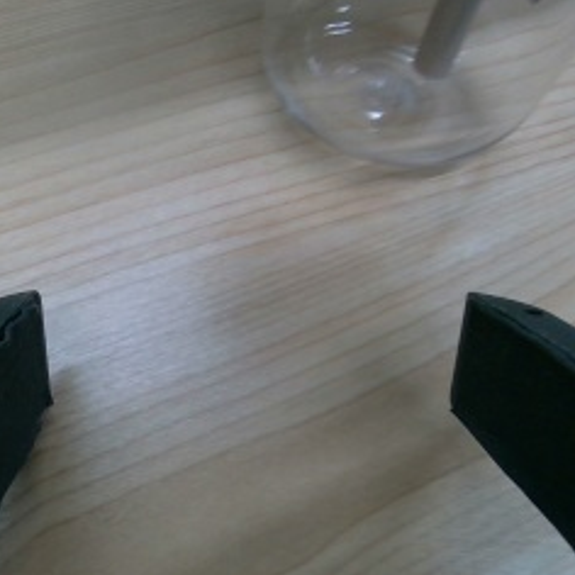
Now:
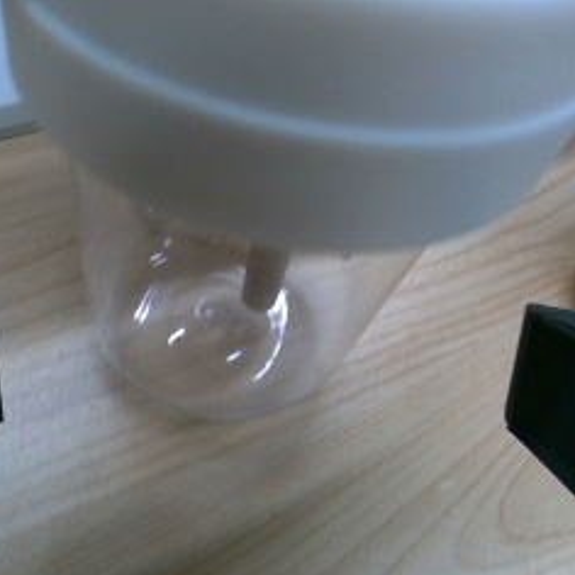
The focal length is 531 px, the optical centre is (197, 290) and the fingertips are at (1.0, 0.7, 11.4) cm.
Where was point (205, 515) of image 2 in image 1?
[388, 257]
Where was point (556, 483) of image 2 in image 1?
out of view
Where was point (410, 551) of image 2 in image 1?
out of view
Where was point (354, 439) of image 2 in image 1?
[538, 203]
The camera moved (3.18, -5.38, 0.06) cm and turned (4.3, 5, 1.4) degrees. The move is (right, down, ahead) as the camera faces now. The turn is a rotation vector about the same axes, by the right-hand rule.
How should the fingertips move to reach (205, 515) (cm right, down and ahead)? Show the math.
Same point in image 1: (388, 257)
Lens distortion: small
Corrected for the turn = (388, 257) rotated by (-4.3, -5, -1.4) degrees = (336, 293)
Parallax in y = 293 - 515 = -222 px
Pixels from centre = 293 - 290 = 3 px
Depth = (focal length * move down - pixels from centre * move ahead) / parallax = (531 * (-5.38) - 3 * 0.06) / (-222) = (-2856.78 - 0.18) / (-222) = -2856.96 / (-222) = 12.9 cm
Right of the camera = (x - centre x) * depth / focal length = (205 - 197) * 12.9 / 531 = 0.2 cm
Down from the camera = (y - centre y) * depth / focal length = (515 - 290) * 12.9 / 531 = 5.5 cm
From the fingertips = (right, down, depth) - fingertips = (0.2, 5.5, 12.9) - (1.0, 0.7, 11.4) = (-0.8, 4.8, 1.5) cm
Between the fingers? no
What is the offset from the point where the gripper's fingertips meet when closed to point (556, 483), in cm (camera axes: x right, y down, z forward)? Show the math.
Same point in image 1: out of view, so can't triangulate
Estimated depth: about 14.1 cm
Right of the camera: about 9.7 cm
Down from the camera: about 5.2 cm
From the fingertips = (right, down, depth) - fingertips = (9.7, 5.2, 14.1) - (1.0, 0.7, 11.4) = (8.7, 4.5, 2.7) cm
Between the fingers? no
